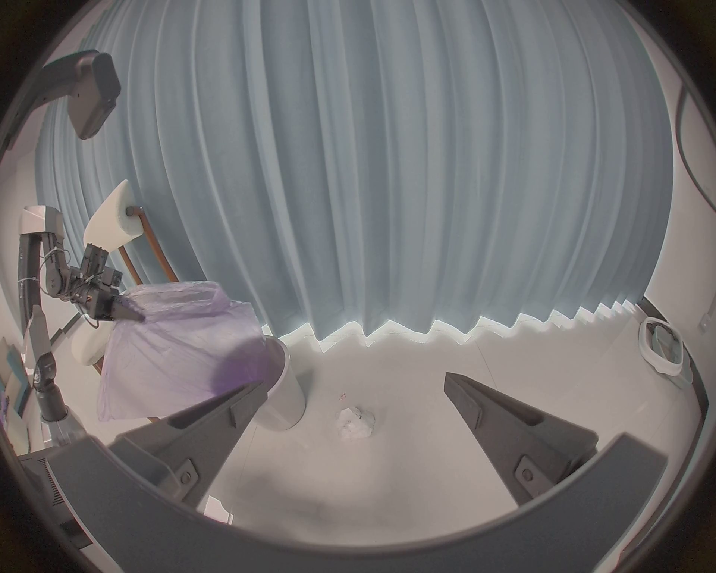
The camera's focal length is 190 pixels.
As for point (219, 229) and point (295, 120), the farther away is point (219, 229).
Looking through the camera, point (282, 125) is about 39.3 cm away.
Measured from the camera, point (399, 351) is 68.7 cm away.
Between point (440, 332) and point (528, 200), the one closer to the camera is point (528, 200).
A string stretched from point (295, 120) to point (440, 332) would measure 86.9 cm.
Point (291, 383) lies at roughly 46.3 cm from the camera.
